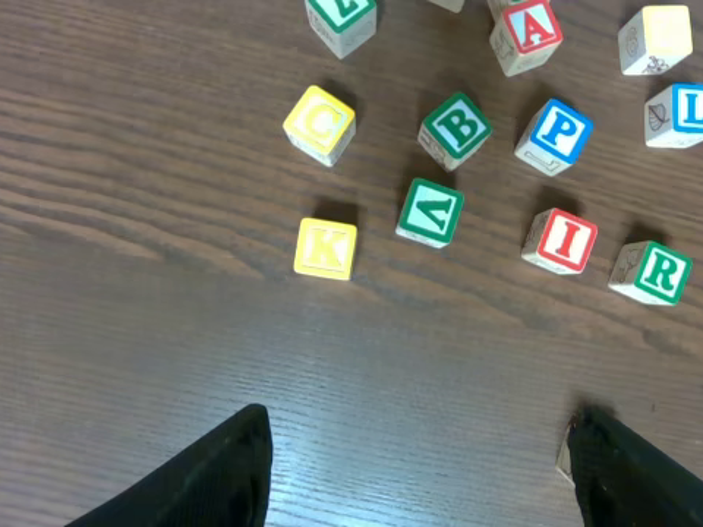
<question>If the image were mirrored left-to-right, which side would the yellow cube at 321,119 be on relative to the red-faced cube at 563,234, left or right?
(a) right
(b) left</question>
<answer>a</answer>
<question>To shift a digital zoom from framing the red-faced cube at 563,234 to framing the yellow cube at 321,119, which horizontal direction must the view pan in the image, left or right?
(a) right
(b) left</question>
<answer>b</answer>
